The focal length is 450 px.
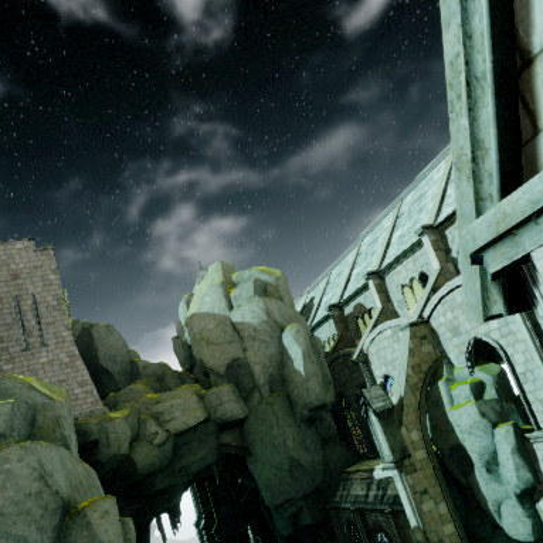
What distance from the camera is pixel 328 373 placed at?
95.0 ft

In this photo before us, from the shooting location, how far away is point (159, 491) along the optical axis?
983 inches

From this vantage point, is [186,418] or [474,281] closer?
[474,281]

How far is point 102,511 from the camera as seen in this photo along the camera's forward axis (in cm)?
1456

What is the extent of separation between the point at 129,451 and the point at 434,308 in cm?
1749

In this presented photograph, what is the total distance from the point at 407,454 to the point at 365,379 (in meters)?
8.38

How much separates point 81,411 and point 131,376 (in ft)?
40.9

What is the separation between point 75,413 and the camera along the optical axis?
83.7ft

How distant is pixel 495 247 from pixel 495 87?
0.86 metres

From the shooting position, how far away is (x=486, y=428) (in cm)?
1862

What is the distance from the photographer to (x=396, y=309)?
1180 inches

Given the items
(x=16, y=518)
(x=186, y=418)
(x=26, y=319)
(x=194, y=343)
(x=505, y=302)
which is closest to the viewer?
(x=505, y=302)

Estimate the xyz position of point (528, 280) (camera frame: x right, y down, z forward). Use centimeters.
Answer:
(144, 6, 251)

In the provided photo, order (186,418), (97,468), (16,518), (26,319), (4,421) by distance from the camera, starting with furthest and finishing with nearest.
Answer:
(26,319)
(186,418)
(97,468)
(4,421)
(16,518)

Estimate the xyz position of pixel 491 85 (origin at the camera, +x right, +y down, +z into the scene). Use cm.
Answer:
(116, -95, 250)

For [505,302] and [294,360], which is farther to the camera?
[294,360]

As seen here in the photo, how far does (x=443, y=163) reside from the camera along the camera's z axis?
3049 centimetres

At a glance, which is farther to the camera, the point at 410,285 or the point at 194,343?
the point at 194,343

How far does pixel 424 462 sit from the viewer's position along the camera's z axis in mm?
19332

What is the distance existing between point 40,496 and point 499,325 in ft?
60.8

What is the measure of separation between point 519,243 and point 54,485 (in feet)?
54.0

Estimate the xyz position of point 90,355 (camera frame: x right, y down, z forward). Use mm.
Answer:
(-14921, 7150, 37199)

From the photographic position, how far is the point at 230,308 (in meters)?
31.5
